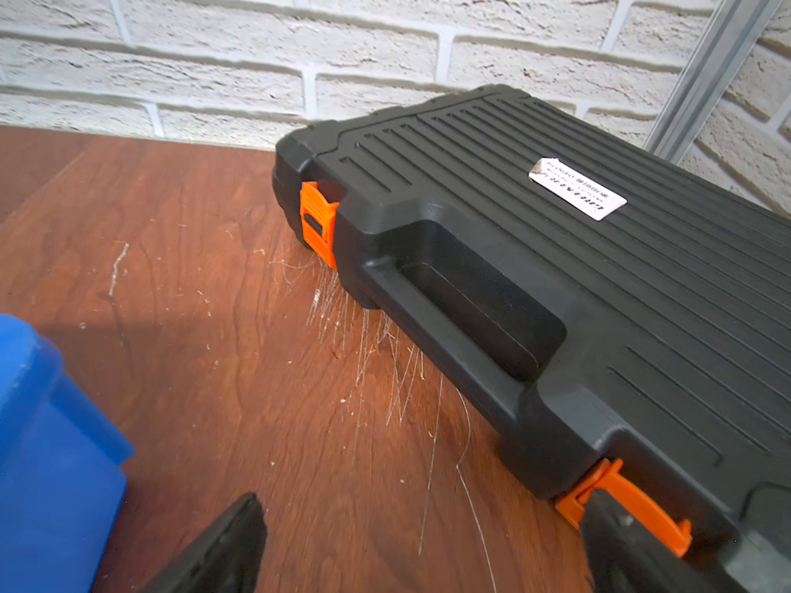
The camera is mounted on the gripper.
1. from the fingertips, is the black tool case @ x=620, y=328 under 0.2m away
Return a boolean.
true
